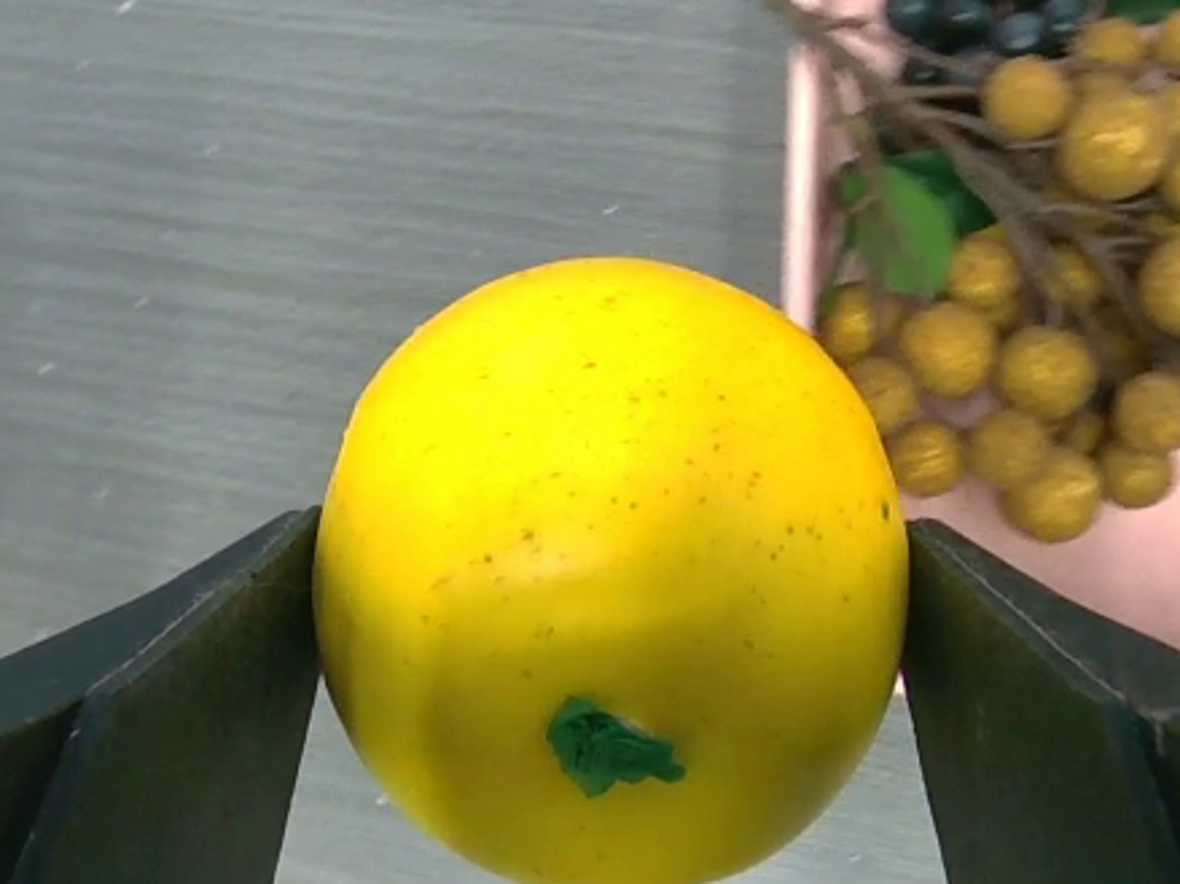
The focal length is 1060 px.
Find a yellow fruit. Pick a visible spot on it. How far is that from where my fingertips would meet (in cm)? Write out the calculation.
Where the fingertips would meet: at (609, 539), depth ≈ 14.9 cm
Yellow fruit: at (614, 681), depth ≈ 10.9 cm
Forward = object depth - fingertip depth = 10.9 - 14.9 = -4.0 cm
Right of the fingertips ≈ 0.1 cm
Down from the fingertips ≈ 1.0 cm
Total distance = sqrt(forward^2 + right^2 + down^2) = sqrt((-4.0)^2 + 0.1^2 + 1.0^2) = 4.1 cm
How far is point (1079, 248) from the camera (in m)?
0.290
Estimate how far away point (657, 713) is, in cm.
11.1
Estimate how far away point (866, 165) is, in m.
0.293
